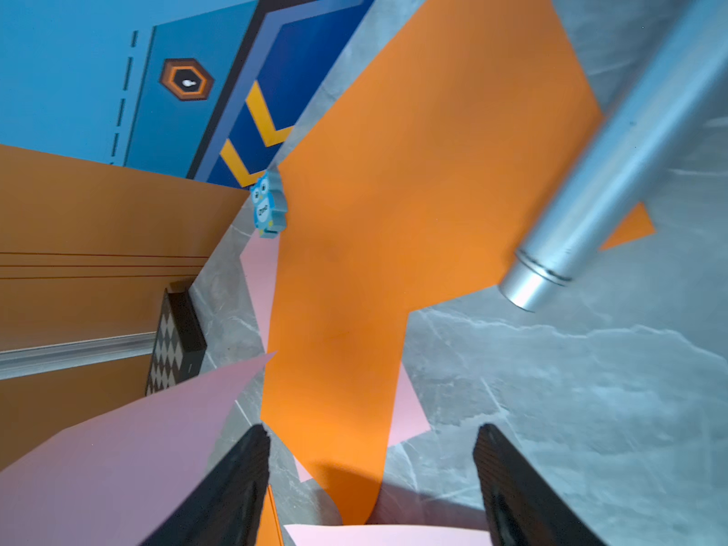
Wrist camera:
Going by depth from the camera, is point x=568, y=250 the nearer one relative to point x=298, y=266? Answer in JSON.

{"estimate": true}

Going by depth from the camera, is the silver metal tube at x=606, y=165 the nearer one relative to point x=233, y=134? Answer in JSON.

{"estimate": true}

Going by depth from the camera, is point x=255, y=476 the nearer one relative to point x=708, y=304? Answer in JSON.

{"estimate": true}

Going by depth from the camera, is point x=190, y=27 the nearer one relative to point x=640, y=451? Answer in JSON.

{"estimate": false}

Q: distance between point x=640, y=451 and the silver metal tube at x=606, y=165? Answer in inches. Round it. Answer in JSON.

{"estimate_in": 5}

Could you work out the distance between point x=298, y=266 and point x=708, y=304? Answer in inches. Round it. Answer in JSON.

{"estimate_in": 13}

